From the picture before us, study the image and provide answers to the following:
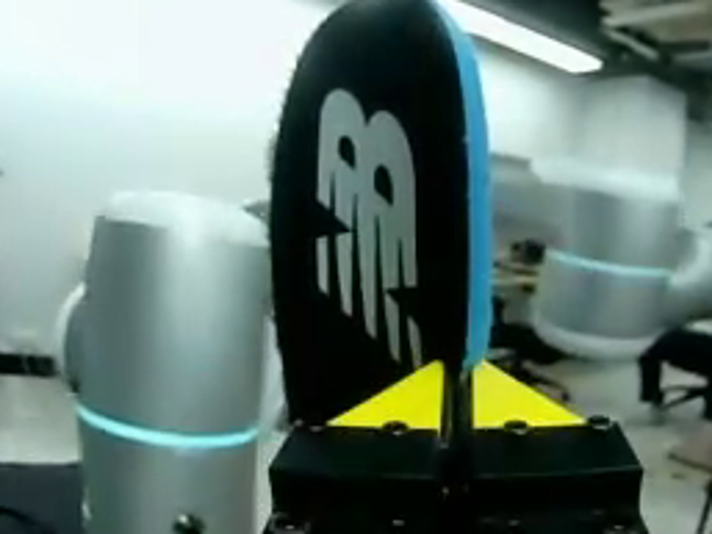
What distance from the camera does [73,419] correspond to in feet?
8.435

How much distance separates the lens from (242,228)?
0.948 feet

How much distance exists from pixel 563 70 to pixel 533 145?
79.2 cm

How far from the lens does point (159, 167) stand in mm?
3064

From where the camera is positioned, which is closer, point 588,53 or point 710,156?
point 588,53

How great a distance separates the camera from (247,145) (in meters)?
3.305

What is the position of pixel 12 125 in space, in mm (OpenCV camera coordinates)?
(-1814, -610, 2609)

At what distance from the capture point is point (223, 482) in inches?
10.83

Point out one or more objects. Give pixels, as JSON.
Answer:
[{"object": "insole", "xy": [378, 211]}]

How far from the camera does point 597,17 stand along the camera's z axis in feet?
12.988

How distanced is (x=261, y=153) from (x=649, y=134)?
3429 mm

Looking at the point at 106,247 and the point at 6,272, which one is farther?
the point at 6,272

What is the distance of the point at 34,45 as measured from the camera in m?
2.595

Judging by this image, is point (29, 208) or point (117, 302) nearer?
point (117, 302)

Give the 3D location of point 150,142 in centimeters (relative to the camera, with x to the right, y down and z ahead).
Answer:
(-113.6, -62.6, 302.1)

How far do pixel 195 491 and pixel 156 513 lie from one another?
0.023 metres

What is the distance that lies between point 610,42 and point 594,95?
2.751 feet

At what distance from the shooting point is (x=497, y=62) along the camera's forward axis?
418.9 cm
